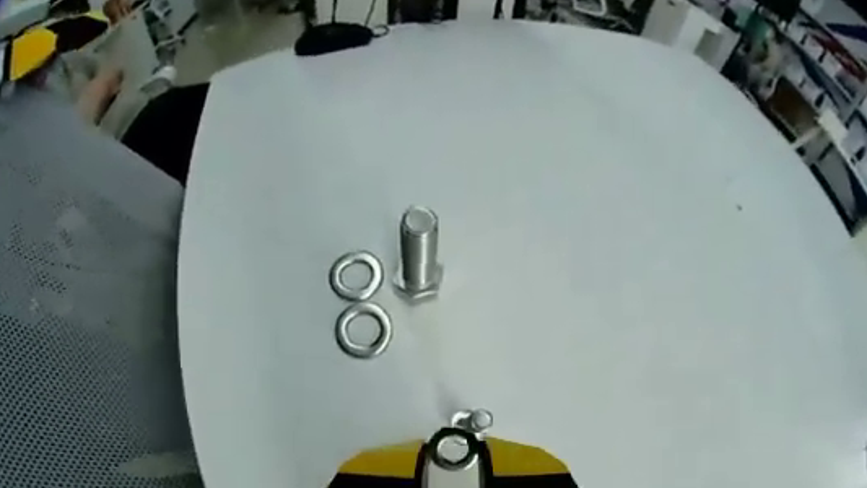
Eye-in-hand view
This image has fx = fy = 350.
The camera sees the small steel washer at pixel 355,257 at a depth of 229 mm.
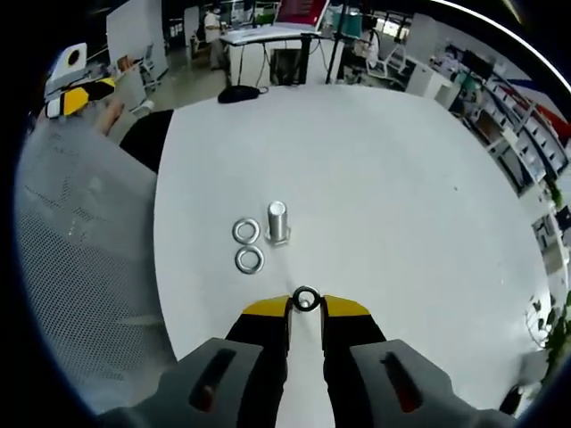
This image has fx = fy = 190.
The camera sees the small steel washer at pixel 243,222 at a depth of 240 mm.
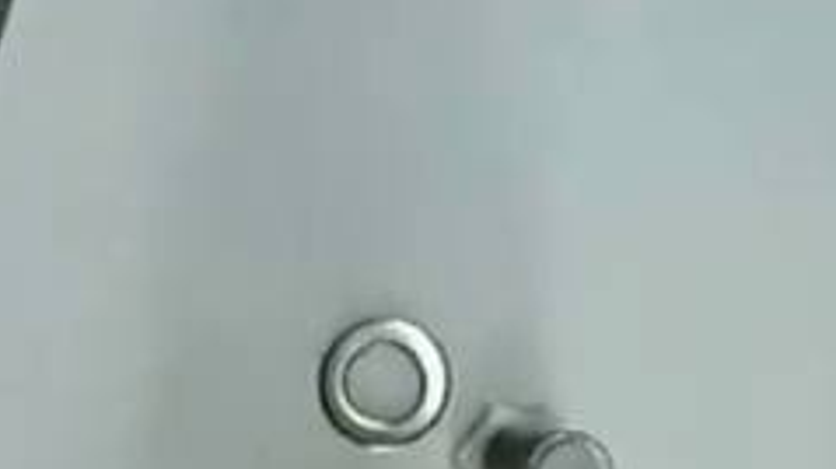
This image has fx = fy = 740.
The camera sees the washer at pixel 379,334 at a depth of 209 mm.
